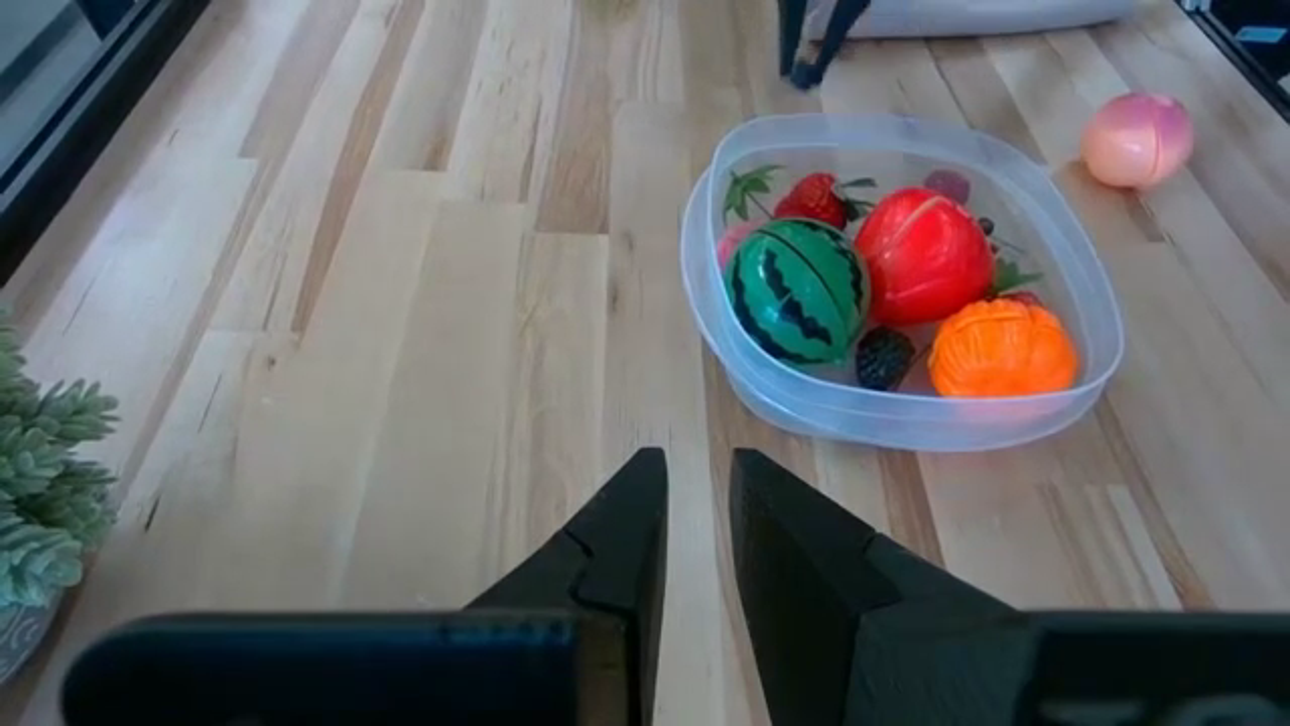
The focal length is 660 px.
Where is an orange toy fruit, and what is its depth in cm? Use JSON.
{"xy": [1002, 347], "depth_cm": 24.0}
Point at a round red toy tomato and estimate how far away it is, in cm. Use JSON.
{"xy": [926, 255], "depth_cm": 25.4}
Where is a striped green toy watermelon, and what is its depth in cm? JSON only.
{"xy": [799, 289], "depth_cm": 23.4}
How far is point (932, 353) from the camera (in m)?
0.262
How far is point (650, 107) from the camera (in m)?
0.397
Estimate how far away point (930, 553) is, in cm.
24.8
